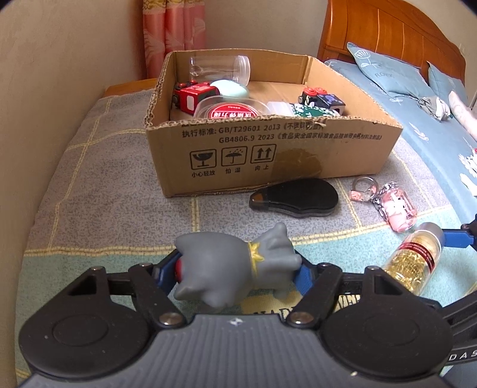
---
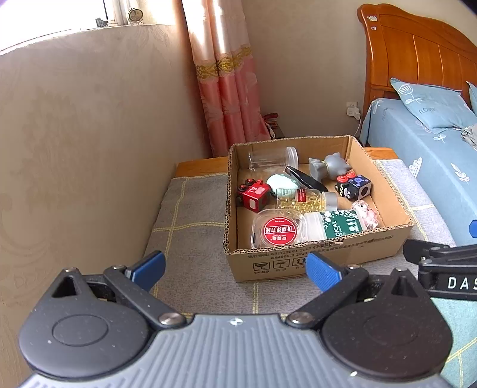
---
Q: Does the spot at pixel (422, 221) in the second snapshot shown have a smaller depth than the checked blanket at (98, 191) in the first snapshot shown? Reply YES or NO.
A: NO
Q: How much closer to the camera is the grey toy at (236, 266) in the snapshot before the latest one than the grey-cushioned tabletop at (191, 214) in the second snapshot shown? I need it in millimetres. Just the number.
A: 273
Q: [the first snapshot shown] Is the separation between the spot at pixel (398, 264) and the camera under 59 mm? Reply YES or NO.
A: NO
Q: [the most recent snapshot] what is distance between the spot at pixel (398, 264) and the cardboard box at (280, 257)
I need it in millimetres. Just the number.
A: 200
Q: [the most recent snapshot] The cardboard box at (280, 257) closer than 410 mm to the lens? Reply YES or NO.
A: YES
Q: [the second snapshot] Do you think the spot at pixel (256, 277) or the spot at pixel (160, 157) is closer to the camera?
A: spot at pixel (256, 277)
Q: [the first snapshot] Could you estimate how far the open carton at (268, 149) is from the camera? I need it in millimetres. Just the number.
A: 175
